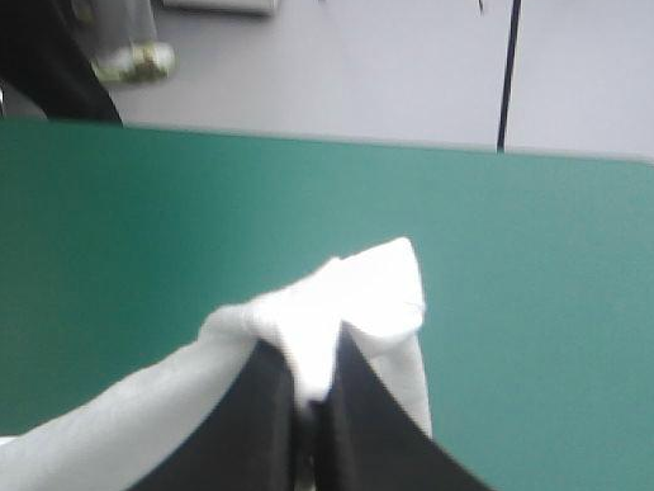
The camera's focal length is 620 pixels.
**Question:** Estimate the camera's range to the spot at <370, 51>. In millimeters, please. Number only.
**Answer:** 1926

**Question:** Please report the distance between the lens and the spot at <602, 336>. In millimeters, please. Number only.
**Answer:** 574

**Question:** Estimate the camera's range to the spot at <562, 250>. In millimeters, please. Number only.
**Answer:** 621

**Question:** How far does the spot at <484, 225> lie from the point of view of this shot in millimeters? Number only.
**Answer:** 638

**Question:** Say the depth of the spot at <38, 212>. In millimeters, please. Number only.
**Answer:** 654

